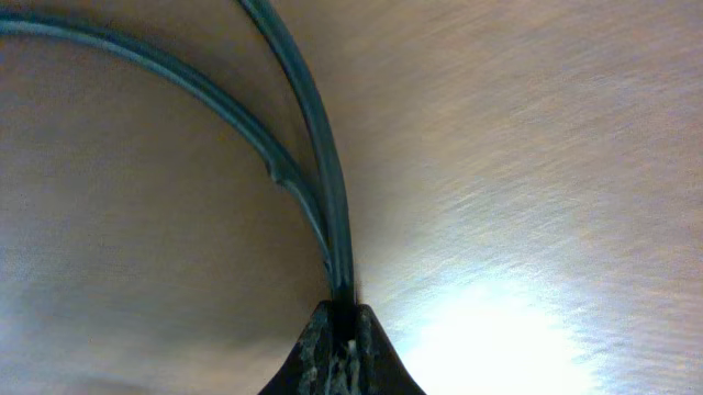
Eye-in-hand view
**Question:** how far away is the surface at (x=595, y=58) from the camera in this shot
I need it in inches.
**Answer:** 3.7 in

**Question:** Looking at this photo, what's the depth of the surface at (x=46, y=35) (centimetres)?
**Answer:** 8.8 cm

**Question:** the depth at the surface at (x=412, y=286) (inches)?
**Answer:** 4.0 in

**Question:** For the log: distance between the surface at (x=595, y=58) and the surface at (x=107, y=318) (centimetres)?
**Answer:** 15.2 cm

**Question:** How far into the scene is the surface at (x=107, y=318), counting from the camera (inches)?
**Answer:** 3.9 in

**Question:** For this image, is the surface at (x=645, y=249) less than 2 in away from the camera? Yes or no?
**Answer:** no

